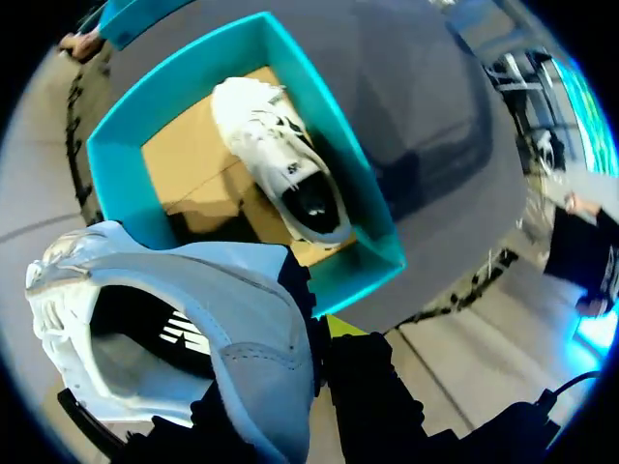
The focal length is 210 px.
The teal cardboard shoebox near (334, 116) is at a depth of 17.6 centimeters.
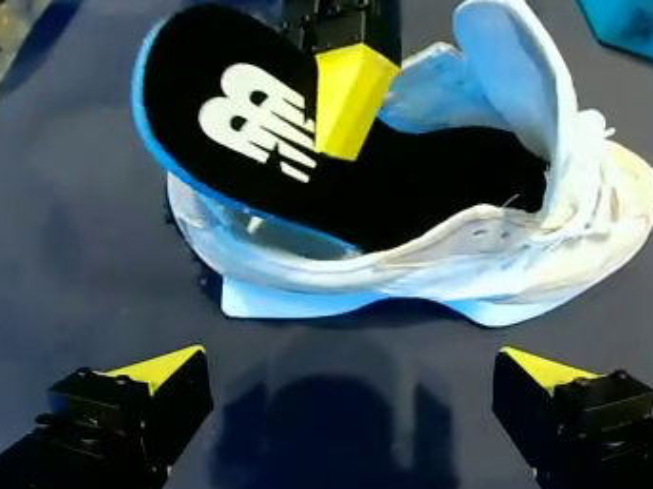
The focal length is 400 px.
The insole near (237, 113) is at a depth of 10.6 centimeters.
